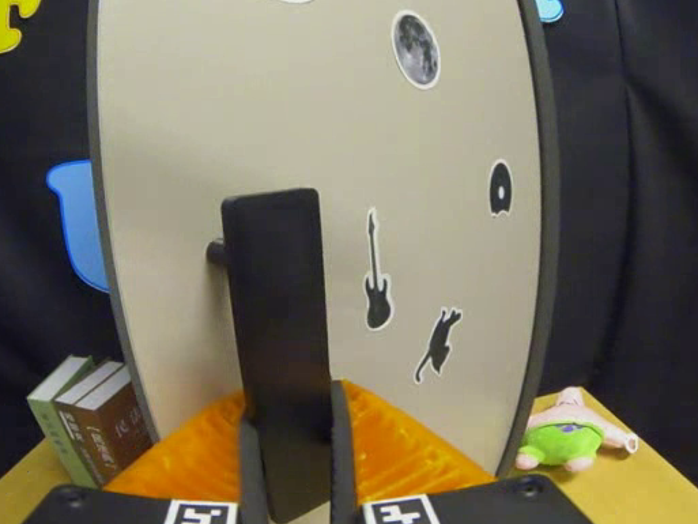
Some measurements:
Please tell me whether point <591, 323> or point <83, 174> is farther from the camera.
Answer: Point <591, 323>
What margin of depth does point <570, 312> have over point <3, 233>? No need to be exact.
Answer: 0.21 m
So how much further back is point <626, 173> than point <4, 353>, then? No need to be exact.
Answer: 0.11 m
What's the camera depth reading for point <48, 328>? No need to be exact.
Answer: 0.69 m
